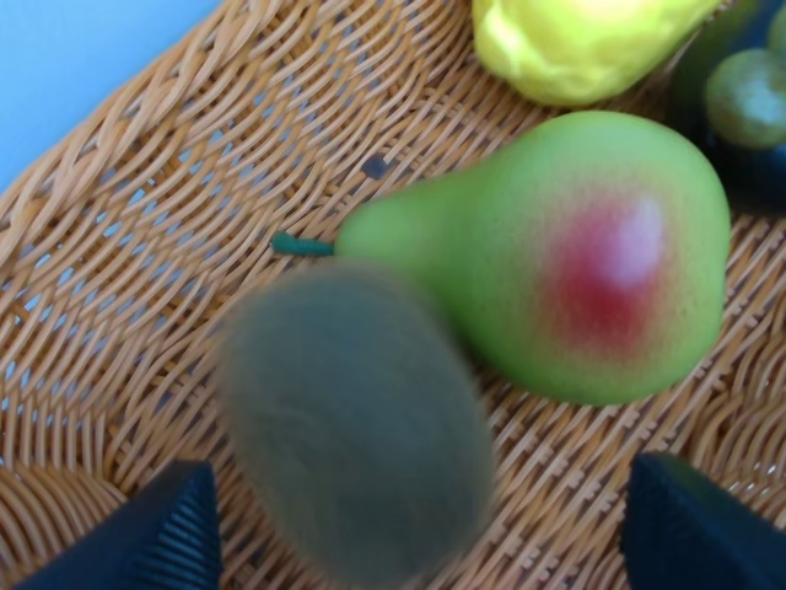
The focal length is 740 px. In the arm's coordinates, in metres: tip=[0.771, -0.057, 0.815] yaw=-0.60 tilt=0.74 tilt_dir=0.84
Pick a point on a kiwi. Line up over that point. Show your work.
Kiwi: pixel (356, 436)
Spot straight below the gripper: (395, 496)
Gap right in the image ≈ -0.008 m
Gap up in the image ≈ 0.012 m
Image right, in the arm's axes = (cos(yaw), sin(yaw)) = (cos(-0.60), sin(-0.60)) = (0.825, -0.565)
Image up, in the arm's axes = (-sin(yaw), cos(yaw)) = (0.565, 0.825)
Move = gap right × image right + gap up × image up = -0.008 × (0.825, -0.565) + 0.012 × (0.565, 0.825) = (0.000, 0.014) m
Target = tip + move = (0.771, -0.057) + (0.000, 0.014) = (0.771, -0.043) m
Distance to move = √(0.000² + 0.014²) = 0.014 m
Lined up before moving (within 0.02 m)? 0.014 < 0.02, so yes
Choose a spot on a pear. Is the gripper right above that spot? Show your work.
Pear: pixel (577, 258)
Spot straight below the gripper: (395, 496)
Gap right in the image ≈ 0.037 m
Gap up in the image ≈ 0.048 m
Image right, in the arm's axes = (cos(yaw), sin(yaw)) = (cos(-0.60), sin(-0.60)) = (0.825, -0.565)
Image up, in the arm's axes = (-sin(yaw), cos(yaw)) = (0.565, 0.825)
Move = gap right × image right + gap up × image up = 0.037 × (0.825, -0.565) + 0.048 × (0.565, 0.825) = (0.058, 0.019) m
Target = tip + move = (0.771, -0.057) + (0.058, 0.019) = (0.829, -0.038) m
Distance to move = √(0.058² + 0.019²) = 0.061 m
Lined up (within 0.02 m)? 0.061 ≥ 0.02, so no
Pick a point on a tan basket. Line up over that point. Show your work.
Tan basket: pixel (147, 246)
Spot straight below the gripper: (395, 496)
Gap right in the image ≈ -0.062 m
Gap up in the image ≈ 0.066 m
Image right, in the arm's axes = (cos(yaw), sin(yaw)) = (cos(-0.60), sin(-0.60)) = (0.825, -0.565)
Image up, in the arm's axes = (-sin(yaw), cos(yaw)) = (0.565, 0.825)
Move = gap right × image right + gap up × image up = -0.062 × (0.825, -0.565) + 0.066 × (0.565, 0.825) = (-0.014, 0.089) m
Target = tip + move = (0.771, -0.057) + (-0.014, 0.089) = (0.757, 0.032) m
Distance to move = √((-0.014)² + 0.089²) = 0.090 m
Lined up before moving (within 0.02 m)? 0.090 ≥ 0.02, so no
